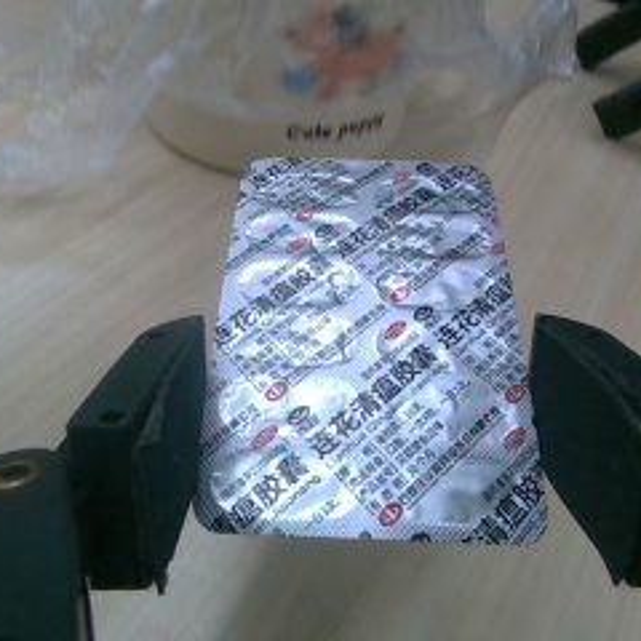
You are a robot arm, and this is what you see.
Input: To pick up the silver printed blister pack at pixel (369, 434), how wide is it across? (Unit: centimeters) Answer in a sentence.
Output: The silver printed blister pack at pixel (369, 434) is approximately 5.3 cm in width.
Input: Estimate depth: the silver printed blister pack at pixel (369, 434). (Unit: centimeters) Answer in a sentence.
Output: Along the camera's viewing axis, the silver printed blister pack at pixel (369, 434) is 9.3 cm out.
